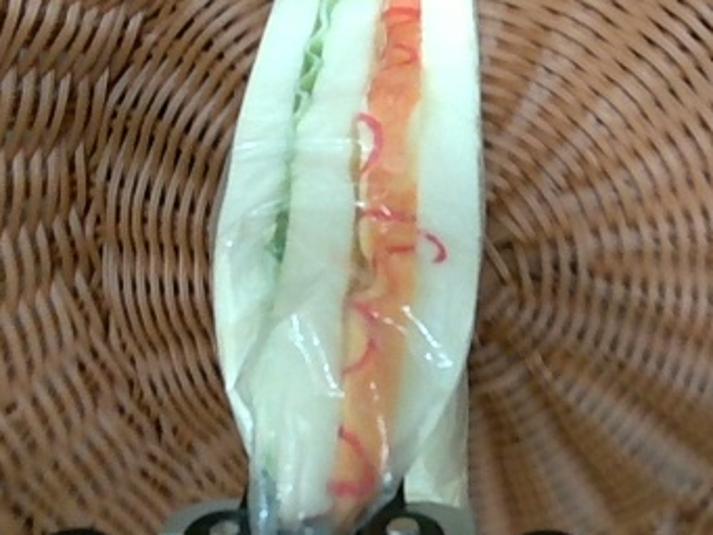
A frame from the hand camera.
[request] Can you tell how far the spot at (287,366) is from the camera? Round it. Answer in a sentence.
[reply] Its depth is about 14 centimeters.
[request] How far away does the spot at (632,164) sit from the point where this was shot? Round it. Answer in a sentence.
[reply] It's 23 centimeters away.
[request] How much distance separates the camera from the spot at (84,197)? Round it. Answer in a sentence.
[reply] It's about 25 centimeters away.
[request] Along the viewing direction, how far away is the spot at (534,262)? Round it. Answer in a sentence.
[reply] It's roughly 24 centimeters from the lens.
